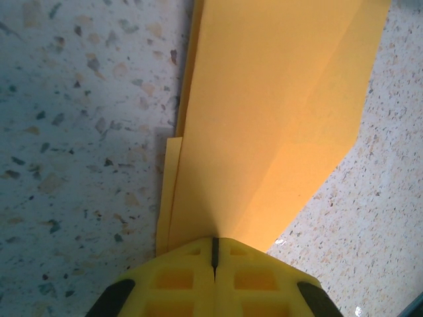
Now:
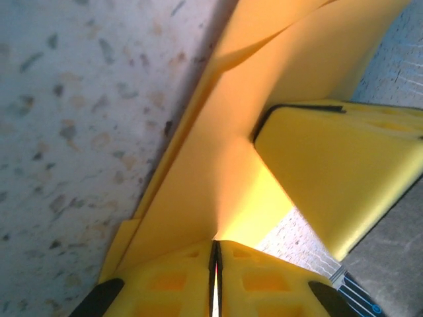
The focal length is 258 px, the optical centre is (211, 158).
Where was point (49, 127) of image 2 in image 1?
[79, 60]
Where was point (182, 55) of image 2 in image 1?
out of view
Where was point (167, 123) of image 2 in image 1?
[172, 51]
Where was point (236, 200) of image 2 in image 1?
[271, 131]
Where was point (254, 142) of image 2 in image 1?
moved
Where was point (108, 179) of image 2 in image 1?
[134, 104]
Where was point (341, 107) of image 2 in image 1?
moved
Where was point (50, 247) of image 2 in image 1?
[105, 165]
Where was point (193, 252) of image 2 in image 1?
on the gripper
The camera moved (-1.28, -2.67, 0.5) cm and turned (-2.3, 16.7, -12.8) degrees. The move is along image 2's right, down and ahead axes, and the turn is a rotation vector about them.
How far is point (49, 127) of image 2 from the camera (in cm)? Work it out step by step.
In image 1: (79, 60)
Lens distortion: small
With the camera's turn undone = (79, 60) rotated by (2.3, -16.7, 12.8) degrees = (-4, -18)
Parallax in y = -18 - 127 = -145 px
Pixels from centre = -18 - 158 = -176 px
Depth = (focal length * move down - pixels from centre * move ahead) / parallax = (258 * (-2.67) - (-176) * 0.5) / (-145) = (-688.86 - (-88)) / (-145) = -600.86 / (-145) = 4.1 cm
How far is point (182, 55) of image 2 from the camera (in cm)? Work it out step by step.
In image 1: out of view, so can't triangulate
Depth by eye: about 5.1 cm
